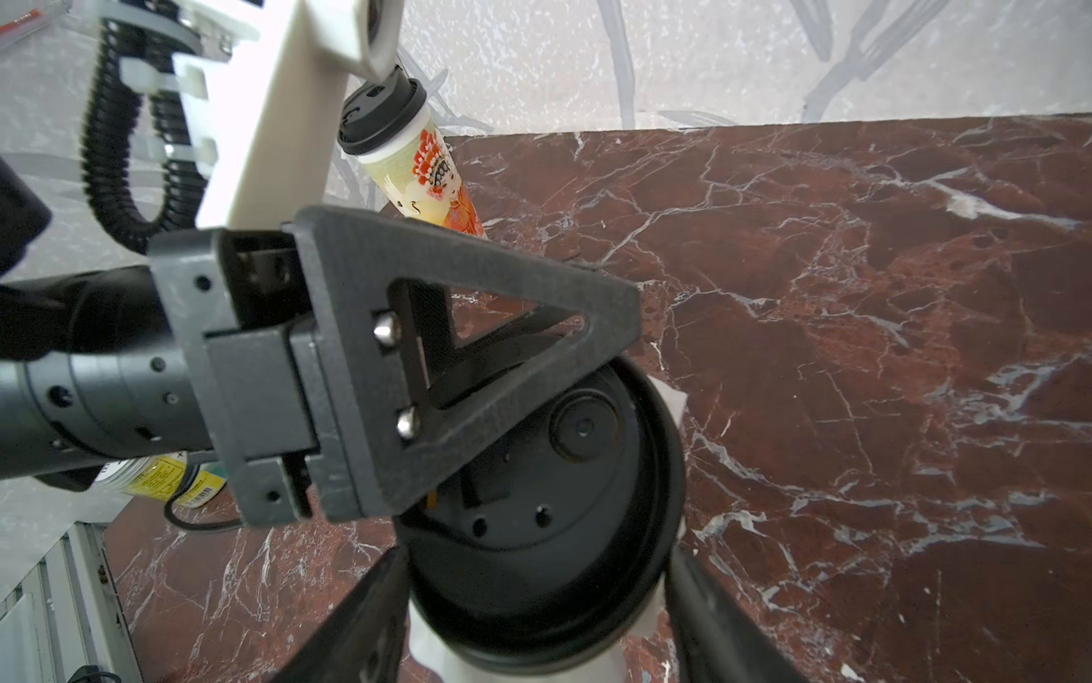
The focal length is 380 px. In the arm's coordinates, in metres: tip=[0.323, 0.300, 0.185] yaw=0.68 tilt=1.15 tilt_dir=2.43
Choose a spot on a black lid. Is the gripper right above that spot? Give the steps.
Black lid: at (550, 531)
Spot straight below the gripper: (535, 563)
Offset right in the image ≈ 0.004 m
Offset up in the image ≈ 0.005 m
Image right, in the arm's axes = (cos(yaw), sin(yaw)) = (cos(0.68), sin(0.68)) = (0.778, 0.629)
Image up, in the arm's axes = (-sin(yaw), cos(yaw)) = (-0.629, 0.778)
Move = offset right · image right + offset up · image up = 0.004 · (0.778, 0.629) + 0.005 · (-0.629, 0.778) = (0.000, 0.006) m
New position = tip + move = (0.323, 0.300) + (0.000, 0.006) = (0.323, 0.306) m
Distance to move = √(0.000² + 0.006²) = 0.006 m
Lined up (within 0.02 m)? 0.006 < 0.02, so yes
